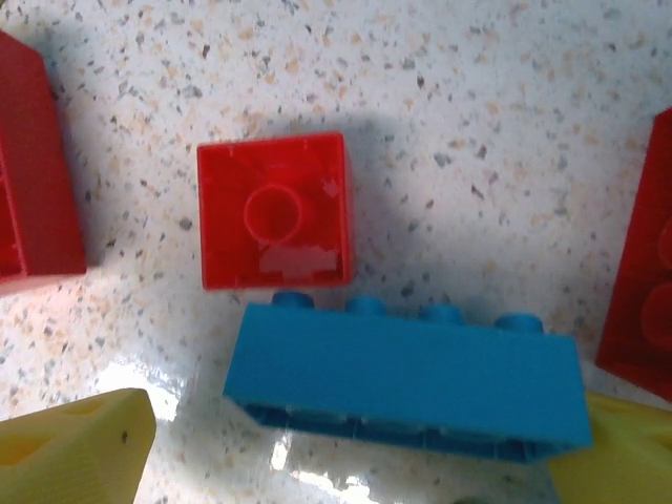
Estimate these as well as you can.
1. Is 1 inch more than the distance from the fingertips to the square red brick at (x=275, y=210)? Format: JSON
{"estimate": false}
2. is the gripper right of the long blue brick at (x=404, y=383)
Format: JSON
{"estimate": false}
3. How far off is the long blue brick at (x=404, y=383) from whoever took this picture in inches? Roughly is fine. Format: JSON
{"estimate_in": 3}
